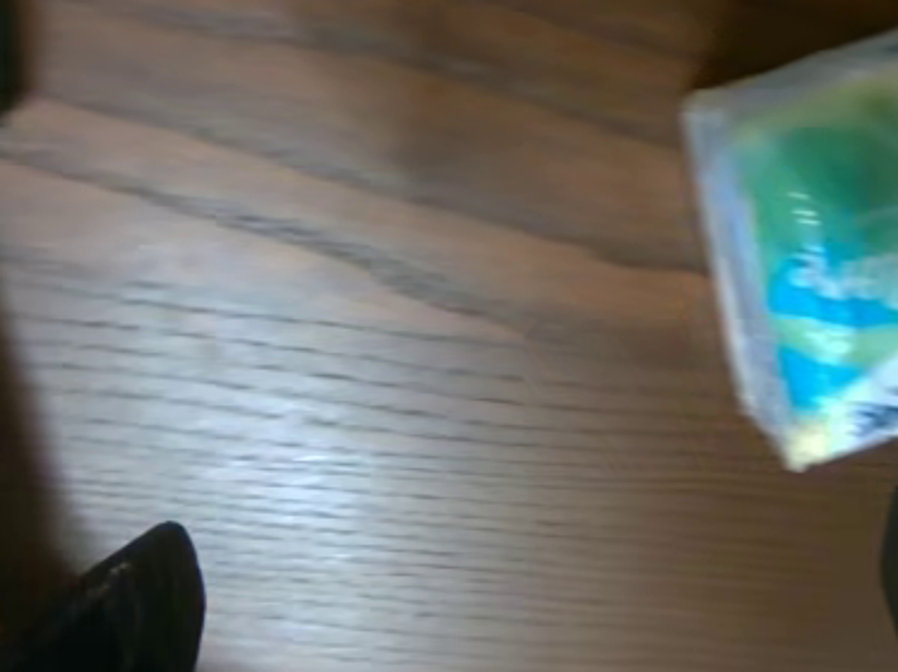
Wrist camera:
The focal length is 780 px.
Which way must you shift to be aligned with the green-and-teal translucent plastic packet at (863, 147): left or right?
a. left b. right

b

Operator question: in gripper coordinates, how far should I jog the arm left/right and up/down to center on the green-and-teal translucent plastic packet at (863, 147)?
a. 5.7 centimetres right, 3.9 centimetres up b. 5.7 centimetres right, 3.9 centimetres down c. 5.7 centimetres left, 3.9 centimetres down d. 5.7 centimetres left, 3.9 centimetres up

a

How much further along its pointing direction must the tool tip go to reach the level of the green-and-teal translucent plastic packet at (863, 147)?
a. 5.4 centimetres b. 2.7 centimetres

a

